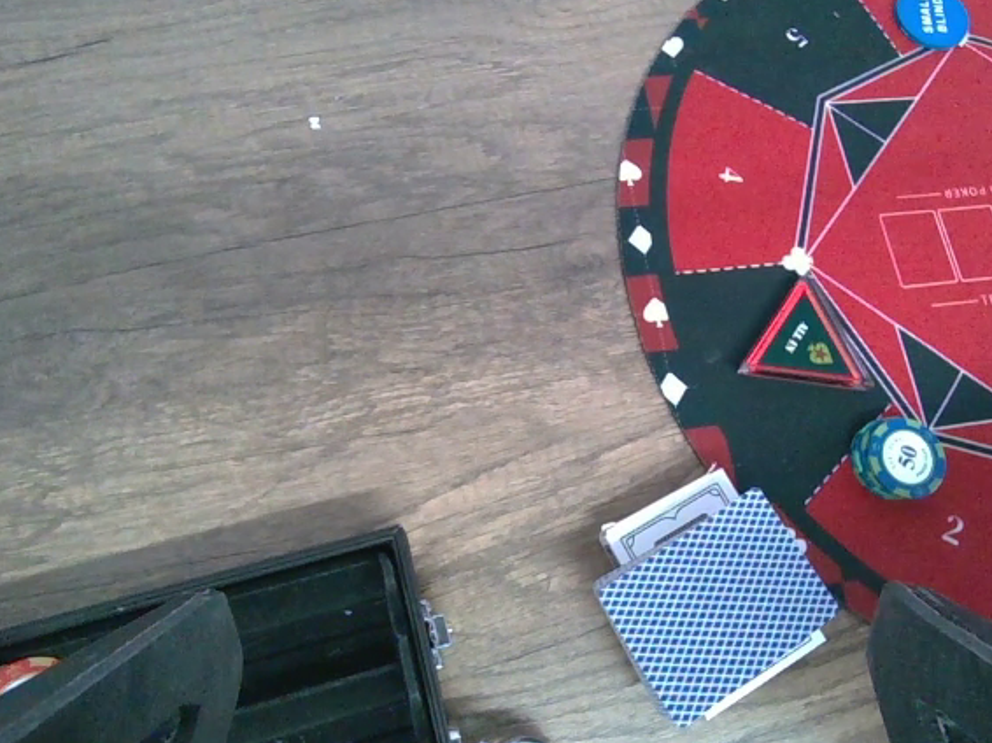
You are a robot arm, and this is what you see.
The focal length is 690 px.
Operator: Want the blue-backed card deck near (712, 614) farther from the image centre? Push it from which side, right or left?
Robot: left
Operator: Seen from the camera, would moving leftward make the gripper's sideways miss of the blue-backed card deck worse?
Robot: yes
